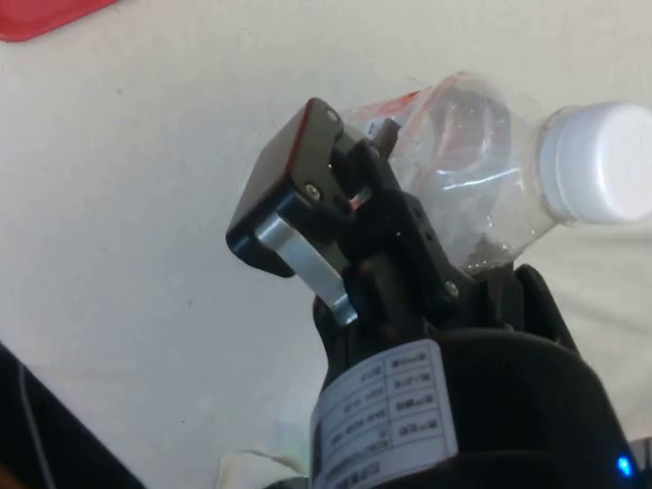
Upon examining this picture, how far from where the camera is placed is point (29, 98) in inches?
21.42

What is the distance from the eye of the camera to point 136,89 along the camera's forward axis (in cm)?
54.3

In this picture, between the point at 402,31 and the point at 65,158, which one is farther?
the point at 65,158

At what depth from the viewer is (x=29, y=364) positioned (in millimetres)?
735

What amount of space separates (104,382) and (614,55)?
653mm

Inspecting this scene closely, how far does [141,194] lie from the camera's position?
1.988ft

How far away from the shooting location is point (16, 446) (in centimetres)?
87.6

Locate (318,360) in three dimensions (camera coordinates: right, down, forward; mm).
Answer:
(-10, 127, 753)

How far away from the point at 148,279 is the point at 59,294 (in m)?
0.098

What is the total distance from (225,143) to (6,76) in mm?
190

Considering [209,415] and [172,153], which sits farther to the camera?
[209,415]

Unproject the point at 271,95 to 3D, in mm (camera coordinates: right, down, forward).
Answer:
(-49, -142, 551)

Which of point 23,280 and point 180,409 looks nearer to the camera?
point 23,280

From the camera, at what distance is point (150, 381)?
2.505 ft

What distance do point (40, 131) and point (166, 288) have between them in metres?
0.204

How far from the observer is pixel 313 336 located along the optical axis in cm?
73.0

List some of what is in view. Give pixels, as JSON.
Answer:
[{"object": "bottle", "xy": [478, 173]}]

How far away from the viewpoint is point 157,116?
55.9cm
